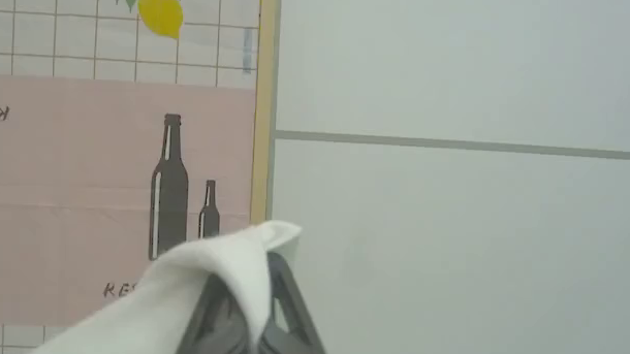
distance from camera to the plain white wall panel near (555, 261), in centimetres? Around 82 cm.
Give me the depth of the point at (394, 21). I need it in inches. Around 31 in.
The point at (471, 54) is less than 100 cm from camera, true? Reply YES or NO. YES.
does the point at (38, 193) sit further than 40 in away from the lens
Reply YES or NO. NO.
